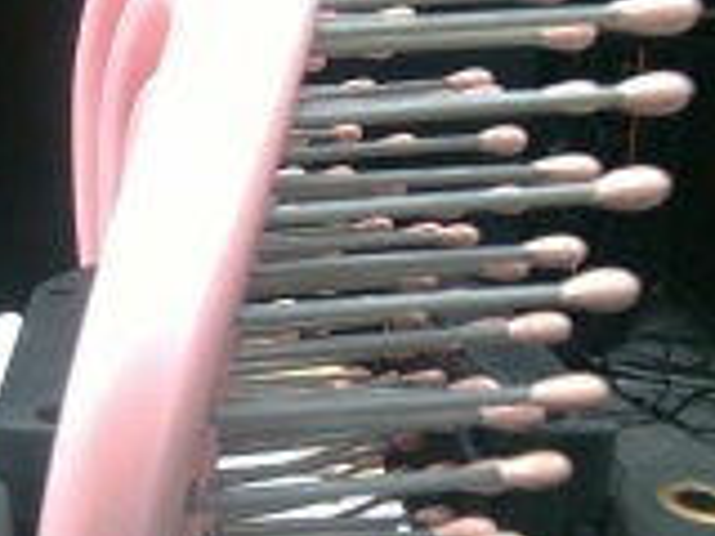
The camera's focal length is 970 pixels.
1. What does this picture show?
It shows a close-up of a pink hairbrush with grey, pink-tipped bristles against a dark, cluttered background.
2. Quick one: depth of the point at (239, 154)?
Its depth is about 60 millimeters.
3. From the camera, how far is the pink plastic hairbrush near (180, 332)?
Maybe 58 millimeters.
4. Compared with the point at (690, 256), is the point at (136, 270) farther from the camera? (yes/no)
no
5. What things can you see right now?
pink hairbrush, black box-like objects, tangled dark wires, gold-coloured ring shape
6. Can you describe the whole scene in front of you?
A pink hairbrush fills much of my view, with its rows of grey bristles pointing right and ending in pale pink rounded tips. Behind it is a dark, blurry background with black box-like objects, and tangled dark wires or cords lie on the right. Part of a gold-coloured ring shape shows near the lower right corner.
